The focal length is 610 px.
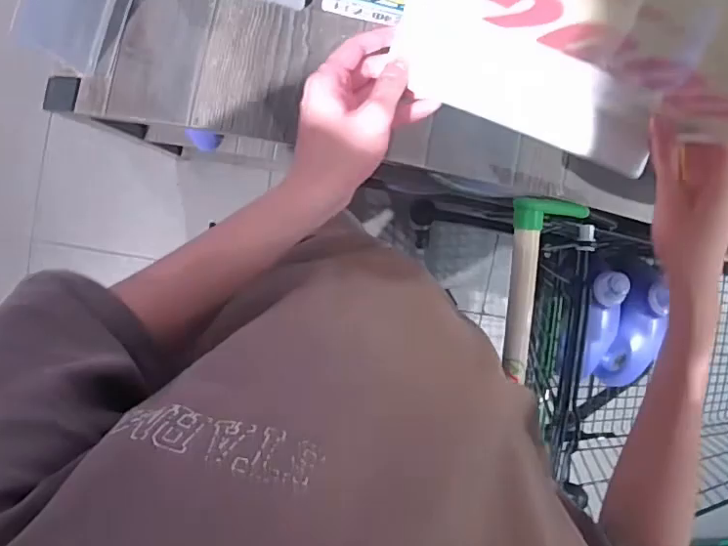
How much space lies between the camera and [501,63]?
0.416m

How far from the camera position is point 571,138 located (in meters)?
0.433

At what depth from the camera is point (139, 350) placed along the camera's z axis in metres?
0.366

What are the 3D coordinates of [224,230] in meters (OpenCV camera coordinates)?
(-0.086, -0.027, 0.367)

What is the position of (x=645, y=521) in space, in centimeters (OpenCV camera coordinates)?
(20.7, 18.1, 38.1)

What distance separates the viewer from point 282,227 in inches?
14.83

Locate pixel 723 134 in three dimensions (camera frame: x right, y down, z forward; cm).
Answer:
(24.1, -9.7, 34.7)

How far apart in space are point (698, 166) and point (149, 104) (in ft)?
1.734

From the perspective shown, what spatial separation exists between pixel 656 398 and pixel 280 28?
0.516 meters

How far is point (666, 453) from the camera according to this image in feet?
1.252

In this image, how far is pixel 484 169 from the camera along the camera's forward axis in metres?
0.662

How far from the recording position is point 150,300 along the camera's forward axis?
362 mm

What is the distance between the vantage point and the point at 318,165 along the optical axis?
368mm

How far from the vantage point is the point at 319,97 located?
14.96 inches
